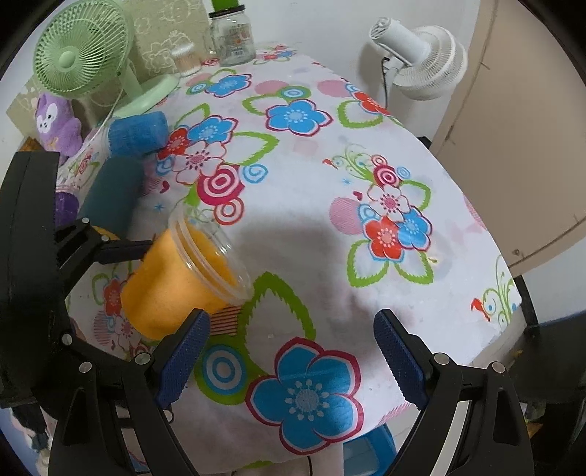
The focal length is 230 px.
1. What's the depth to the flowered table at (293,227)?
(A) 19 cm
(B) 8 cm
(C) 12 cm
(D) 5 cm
(A)
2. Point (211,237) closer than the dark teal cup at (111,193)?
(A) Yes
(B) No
(A)
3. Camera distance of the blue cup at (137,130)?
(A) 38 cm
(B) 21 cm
(B)
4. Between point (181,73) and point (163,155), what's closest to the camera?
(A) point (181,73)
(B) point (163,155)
(B)
